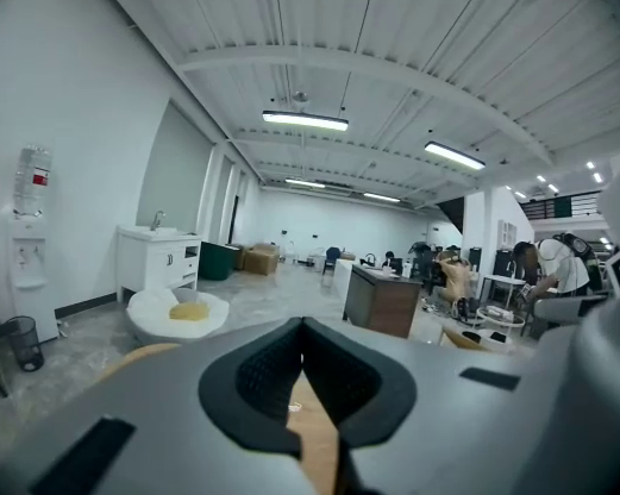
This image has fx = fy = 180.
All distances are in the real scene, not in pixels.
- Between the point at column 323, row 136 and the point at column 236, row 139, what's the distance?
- About 171.9 cm.
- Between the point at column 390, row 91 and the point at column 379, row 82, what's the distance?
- About 19.5 cm.
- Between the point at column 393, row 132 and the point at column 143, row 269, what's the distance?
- About 373.6 cm.
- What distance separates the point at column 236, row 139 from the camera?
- About 299.7 cm.
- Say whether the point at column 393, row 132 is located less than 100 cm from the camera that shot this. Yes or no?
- No.
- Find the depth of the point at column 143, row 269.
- About 128.9 cm.
